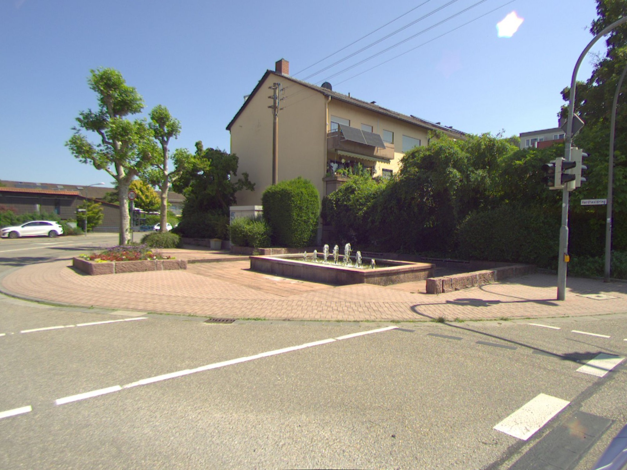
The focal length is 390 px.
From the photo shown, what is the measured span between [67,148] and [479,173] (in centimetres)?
1643

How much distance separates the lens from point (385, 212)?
17632 millimetres

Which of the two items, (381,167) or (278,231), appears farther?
(381,167)

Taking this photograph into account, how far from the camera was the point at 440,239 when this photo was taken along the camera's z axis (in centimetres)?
1748

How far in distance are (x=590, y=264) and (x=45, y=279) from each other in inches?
631

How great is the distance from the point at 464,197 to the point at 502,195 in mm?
1943

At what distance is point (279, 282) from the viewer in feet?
37.7

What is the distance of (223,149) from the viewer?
100 feet

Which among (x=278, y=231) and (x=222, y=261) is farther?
(x=278, y=231)

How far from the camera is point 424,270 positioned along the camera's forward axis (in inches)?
495

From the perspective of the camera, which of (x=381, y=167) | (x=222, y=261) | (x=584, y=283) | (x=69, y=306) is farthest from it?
(x=381, y=167)

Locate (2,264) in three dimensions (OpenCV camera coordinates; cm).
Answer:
(-1196, 109, 1544)

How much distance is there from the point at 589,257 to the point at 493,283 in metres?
4.78

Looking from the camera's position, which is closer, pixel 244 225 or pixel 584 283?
pixel 584 283

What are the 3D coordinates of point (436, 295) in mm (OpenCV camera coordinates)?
(2789, 1313, 8712)

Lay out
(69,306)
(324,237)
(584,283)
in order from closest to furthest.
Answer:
(69,306) → (584,283) → (324,237)

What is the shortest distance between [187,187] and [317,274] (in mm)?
25698

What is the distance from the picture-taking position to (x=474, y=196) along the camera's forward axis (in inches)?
643

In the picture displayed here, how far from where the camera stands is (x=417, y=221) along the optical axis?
16.4 m

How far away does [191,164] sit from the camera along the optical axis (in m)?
26.3

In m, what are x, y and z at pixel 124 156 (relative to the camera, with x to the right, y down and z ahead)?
(-7.70, -3.07, 16.12)

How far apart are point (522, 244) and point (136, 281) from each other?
12.4 metres

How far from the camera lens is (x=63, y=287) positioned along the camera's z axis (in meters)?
9.59
